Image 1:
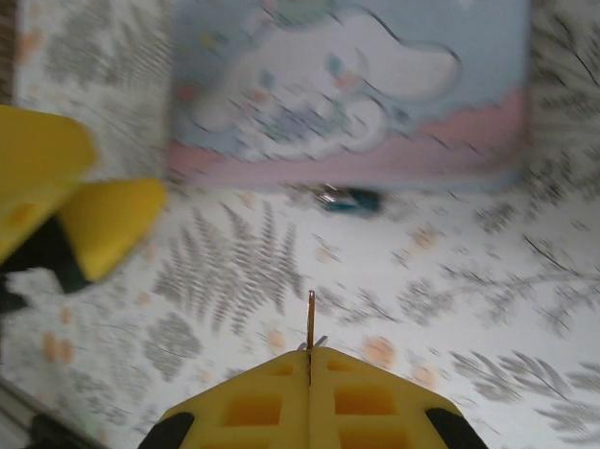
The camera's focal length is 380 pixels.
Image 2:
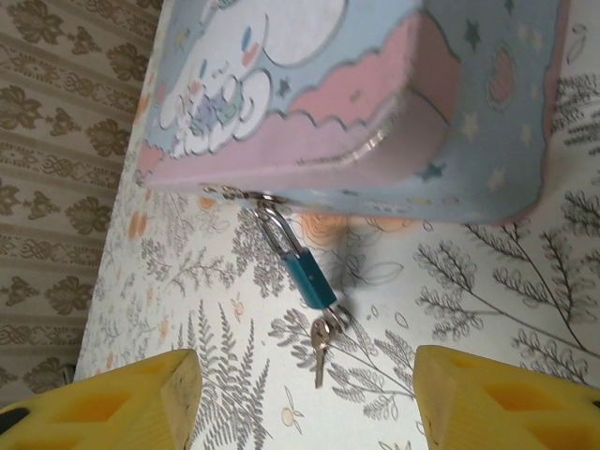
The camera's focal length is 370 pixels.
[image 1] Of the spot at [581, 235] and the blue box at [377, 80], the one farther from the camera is the spot at [581, 235].
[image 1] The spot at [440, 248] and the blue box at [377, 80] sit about 9.8 cm from each other.
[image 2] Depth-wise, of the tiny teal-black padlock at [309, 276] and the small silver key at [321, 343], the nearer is the tiny teal-black padlock.
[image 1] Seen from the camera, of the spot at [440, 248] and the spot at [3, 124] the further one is the spot at [440, 248].
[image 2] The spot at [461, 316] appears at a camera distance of 12.1 cm.
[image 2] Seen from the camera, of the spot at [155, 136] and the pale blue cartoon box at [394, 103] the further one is the spot at [155, 136].
